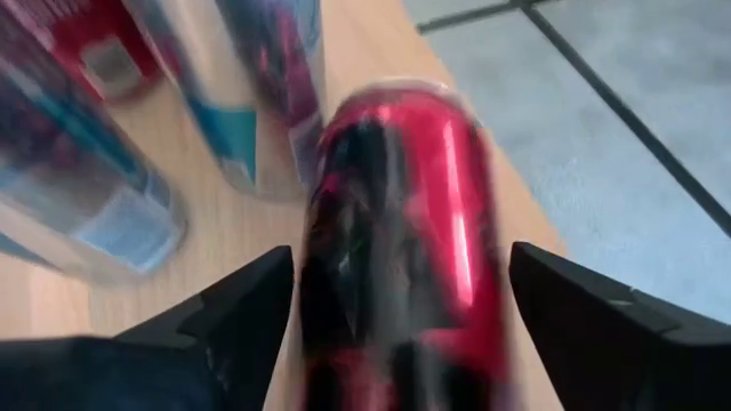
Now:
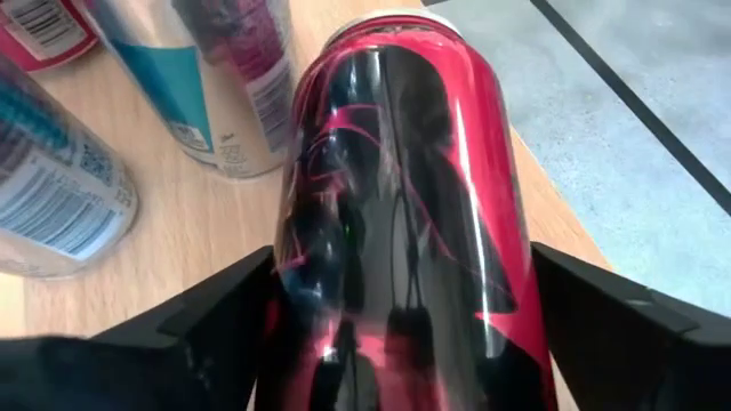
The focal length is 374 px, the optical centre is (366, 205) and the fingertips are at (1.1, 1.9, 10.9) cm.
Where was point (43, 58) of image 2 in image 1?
[106, 96]
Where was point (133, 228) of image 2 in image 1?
[181, 245]
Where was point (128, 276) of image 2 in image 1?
[175, 287]
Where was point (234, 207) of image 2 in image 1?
[266, 229]
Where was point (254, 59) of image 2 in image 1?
[296, 112]
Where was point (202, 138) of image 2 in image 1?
[247, 172]
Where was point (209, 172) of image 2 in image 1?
[247, 199]
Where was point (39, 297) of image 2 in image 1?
[101, 300]
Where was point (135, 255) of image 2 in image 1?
[182, 267]
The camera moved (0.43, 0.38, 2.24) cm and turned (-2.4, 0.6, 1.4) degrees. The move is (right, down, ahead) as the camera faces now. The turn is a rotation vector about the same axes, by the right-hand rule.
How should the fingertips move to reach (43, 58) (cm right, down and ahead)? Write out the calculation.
Same point in image 1: (106, 96)
Lens distortion: small
Corrected for the turn = (106, 96) rotated by (2.4, -0.6, -1.4) degrees = (94, 85)
Disparity in x = 94 - 43 = 51 px
Pixels from centre = 94 - 366 = -272 px
Depth = (focal length * move right - pixels from centre * move ahead) / disparity = (374 * 0.43 - (-272) * 2.24) / 51 = (160.82 - (-609.28)) / 51 = 770.1 / 51 = 15.1 cm
Right of the camera: about -13.2 cm
Down from the camera: about -6.0 cm
From the fingertips = (right, down, depth) - fingertips = (-13.2, -6.0, 15.1) - (1.1, 1.9, 10.9) = (-14.3, -7.9, 4.2) cm
If I closed now, would that point be between the fingertips? no
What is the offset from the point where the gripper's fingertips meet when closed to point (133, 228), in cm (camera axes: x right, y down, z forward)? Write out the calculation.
Same point in image 1: (181, 245)
Lens distortion: small
Corrected for the turn = (181, 245) rotated by (2.4, -0.6, -1.4) degrees = (178, 234)
Disparity in x = 178 - 133 = 45 px
Pixels from centre = 178 - 366 = -188 px
Depth = (focal length * move right - pixels from centre * move ahead) / disparity = (374 * 0.43 - (-188) * 2.24) / 45 = (160.82 - (-421.12)) / 45 = 581.94 / 45 = 12.9 cm
Right of the camera: about -8.2 cm
Down from the camera: about 0.8 cm
From the fingertips = (right, down, depth) - fingertips = (-8.2, 0.8, 12.9) - (1.1, 1.9, 10.9) = (-9.3, -1.1, 2.0) cm
If I closed now, would that point be between the fingertips? no
